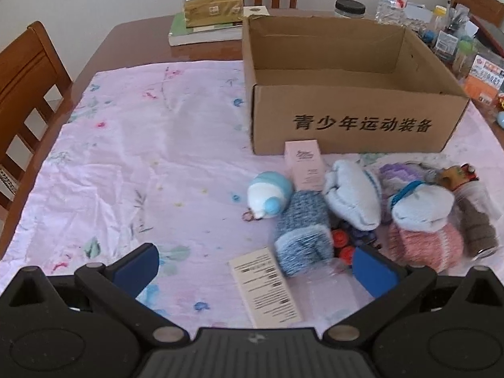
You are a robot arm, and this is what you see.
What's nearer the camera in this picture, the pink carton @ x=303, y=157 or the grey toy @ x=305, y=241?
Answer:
The grey toy is closer to the camera.
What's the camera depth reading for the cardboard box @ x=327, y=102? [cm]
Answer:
The depth is 31.6 cm.
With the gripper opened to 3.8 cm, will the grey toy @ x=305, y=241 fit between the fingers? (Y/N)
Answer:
N.
